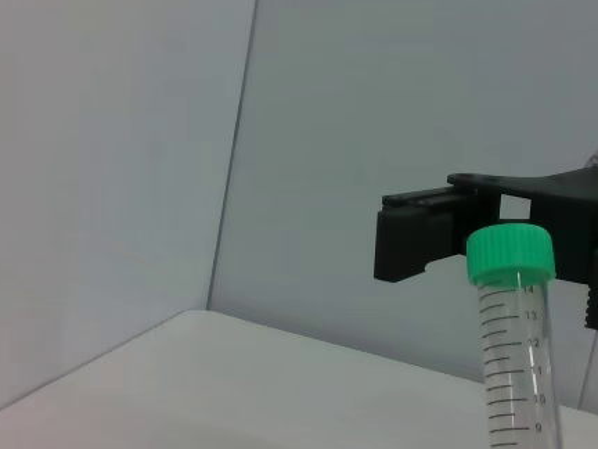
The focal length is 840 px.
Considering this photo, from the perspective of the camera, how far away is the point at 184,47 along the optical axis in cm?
71.3

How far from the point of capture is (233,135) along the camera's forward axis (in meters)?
0.867

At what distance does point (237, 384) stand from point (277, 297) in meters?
0.188

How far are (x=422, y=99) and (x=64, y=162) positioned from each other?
0.368 meters

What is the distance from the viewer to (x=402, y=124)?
0.823 m

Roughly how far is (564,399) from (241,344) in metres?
0.324

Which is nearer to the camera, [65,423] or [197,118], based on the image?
[65,423]

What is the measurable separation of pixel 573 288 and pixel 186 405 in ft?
1.289

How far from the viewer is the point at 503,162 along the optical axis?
80.2cm

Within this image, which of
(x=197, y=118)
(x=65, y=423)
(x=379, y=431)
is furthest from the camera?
(x=197, y=118)

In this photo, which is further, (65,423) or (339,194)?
(339,194)

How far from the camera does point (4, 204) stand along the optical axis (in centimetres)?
53.9

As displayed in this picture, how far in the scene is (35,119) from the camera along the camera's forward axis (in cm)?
54.6

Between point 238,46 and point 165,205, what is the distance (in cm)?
18.0

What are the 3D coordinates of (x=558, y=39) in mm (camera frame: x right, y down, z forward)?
(239, -171, 769)

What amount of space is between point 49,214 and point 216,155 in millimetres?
272

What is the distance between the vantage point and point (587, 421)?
781mm

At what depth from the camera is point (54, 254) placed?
1.995 feet

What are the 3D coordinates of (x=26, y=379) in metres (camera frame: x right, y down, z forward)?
(-0.193, 0.110, 0.617)

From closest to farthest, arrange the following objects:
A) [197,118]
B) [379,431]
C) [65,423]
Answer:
[65,423] < [379,431] < [197,118]

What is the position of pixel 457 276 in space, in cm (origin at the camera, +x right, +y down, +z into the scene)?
(15.8, 5.2, 83.4)

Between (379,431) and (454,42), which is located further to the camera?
(454,42)

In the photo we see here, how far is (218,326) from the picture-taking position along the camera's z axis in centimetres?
84.9
